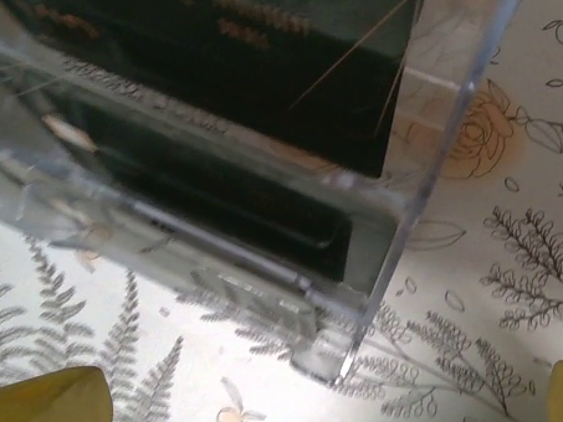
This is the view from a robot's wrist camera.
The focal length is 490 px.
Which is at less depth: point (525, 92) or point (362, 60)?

point (362, 60)

